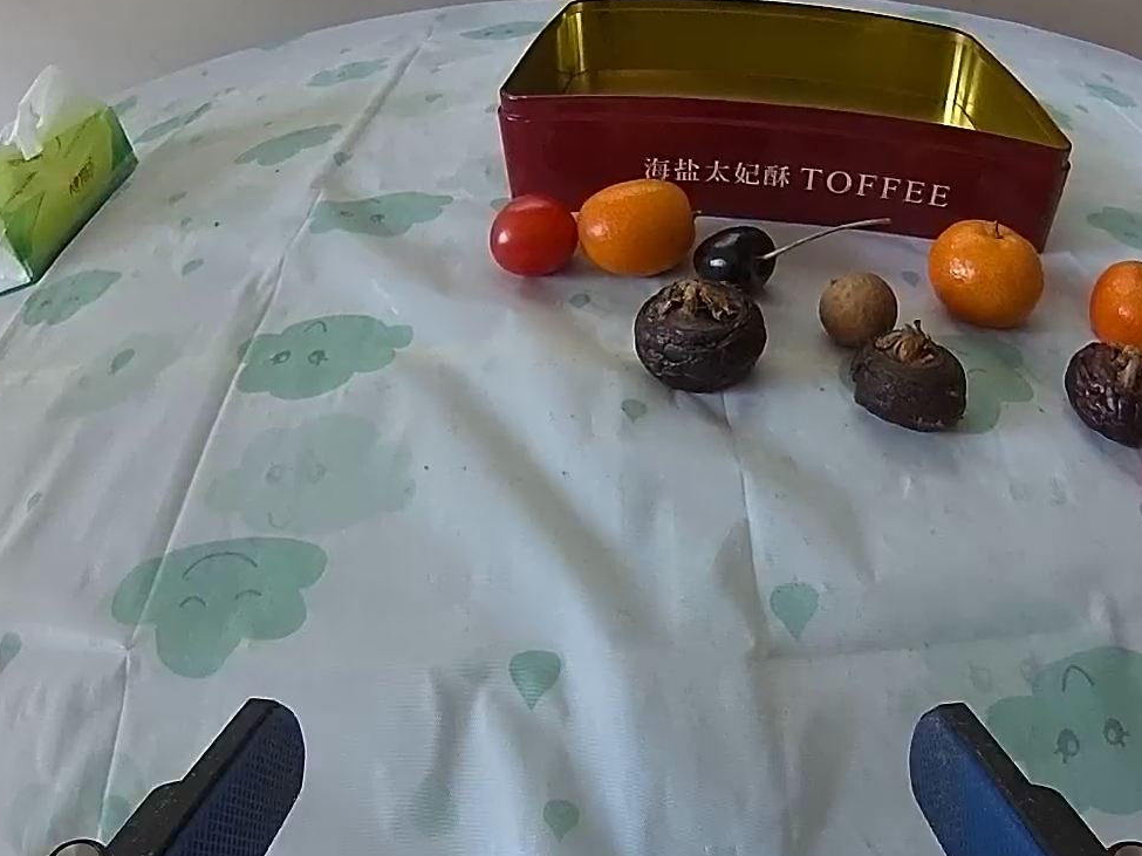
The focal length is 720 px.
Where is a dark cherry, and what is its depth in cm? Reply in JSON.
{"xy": [734, 254], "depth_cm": 22.4}
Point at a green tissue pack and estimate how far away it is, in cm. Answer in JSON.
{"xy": [52, 170], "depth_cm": 30.5}
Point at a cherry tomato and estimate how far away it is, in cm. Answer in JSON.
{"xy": [533, 233], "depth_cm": 23.6}
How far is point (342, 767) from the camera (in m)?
0.147
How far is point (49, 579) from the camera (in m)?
0.181
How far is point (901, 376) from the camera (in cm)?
18.8
